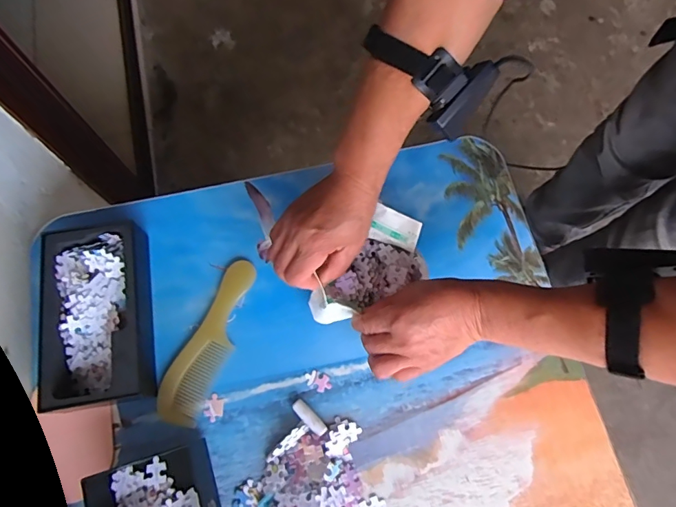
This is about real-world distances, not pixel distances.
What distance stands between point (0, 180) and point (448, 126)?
1.592 ft

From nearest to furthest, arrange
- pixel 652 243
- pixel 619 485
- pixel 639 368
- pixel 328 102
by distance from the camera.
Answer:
pixel 639 368 → pixel 619 485 → pixel 652 243 → pixel 328 102

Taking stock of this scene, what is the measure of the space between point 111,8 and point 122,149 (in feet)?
1.509

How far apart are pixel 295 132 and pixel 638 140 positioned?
0.742 metres

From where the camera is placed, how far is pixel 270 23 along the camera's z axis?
1.232 meters

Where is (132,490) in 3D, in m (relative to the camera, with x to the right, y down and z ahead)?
(-0.199, 0.229, 0.438)

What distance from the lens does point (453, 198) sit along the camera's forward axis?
552mm

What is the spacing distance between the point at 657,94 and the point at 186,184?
0.918 metres

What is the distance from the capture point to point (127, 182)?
3.323 feet

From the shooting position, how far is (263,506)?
17.24 inches

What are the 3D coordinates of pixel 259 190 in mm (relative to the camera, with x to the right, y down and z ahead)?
(-97, -77, 557)

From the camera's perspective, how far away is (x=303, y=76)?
1.176 meters

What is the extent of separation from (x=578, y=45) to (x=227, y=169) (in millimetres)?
978

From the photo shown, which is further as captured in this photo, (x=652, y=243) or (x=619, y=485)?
(x=652, y=243)

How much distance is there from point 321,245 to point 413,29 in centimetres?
18.9

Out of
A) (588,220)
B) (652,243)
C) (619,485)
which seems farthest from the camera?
(588,220)

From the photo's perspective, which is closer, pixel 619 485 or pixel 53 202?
pixel 619 485

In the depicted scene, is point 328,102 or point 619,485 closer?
point 619,485

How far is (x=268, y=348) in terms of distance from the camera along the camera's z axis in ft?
1.628

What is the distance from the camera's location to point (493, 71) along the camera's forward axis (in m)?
0.392

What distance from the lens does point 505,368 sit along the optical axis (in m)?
0.490

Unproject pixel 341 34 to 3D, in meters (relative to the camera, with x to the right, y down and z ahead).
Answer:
(0.008, -0.574, 1.190)

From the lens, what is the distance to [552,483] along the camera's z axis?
0.454 m
